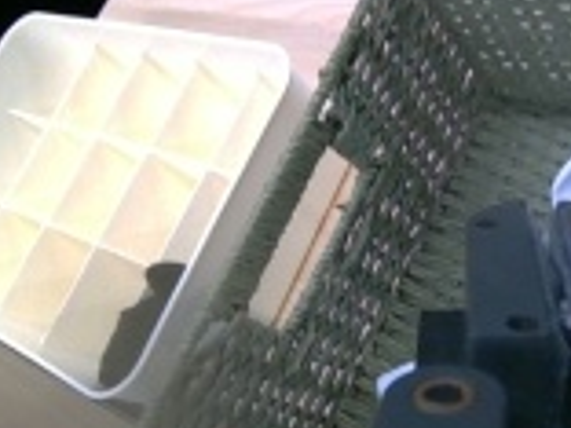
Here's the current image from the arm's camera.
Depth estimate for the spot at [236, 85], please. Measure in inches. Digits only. 20.2
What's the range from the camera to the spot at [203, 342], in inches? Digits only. 12.7
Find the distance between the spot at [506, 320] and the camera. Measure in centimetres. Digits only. 8.0
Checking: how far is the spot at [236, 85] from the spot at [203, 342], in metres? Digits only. 0.228
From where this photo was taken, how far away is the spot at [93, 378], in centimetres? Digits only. 44.0
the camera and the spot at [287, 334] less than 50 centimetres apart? yes
